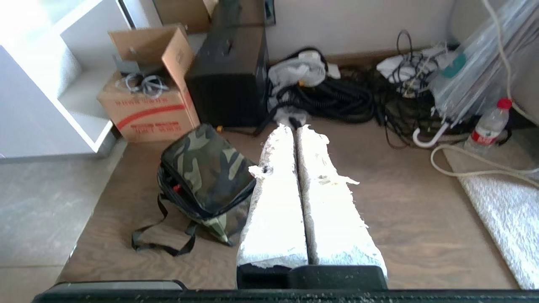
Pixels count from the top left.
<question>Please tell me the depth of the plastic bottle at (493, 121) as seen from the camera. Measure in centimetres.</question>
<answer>79.4 centimetres</answer>
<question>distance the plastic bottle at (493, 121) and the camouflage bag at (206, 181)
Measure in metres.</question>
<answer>0.846 metres</answer>
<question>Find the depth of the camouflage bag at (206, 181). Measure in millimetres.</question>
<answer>732 millimetres</answer>
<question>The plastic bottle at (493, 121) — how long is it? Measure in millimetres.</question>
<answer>195 millimetres</answer>
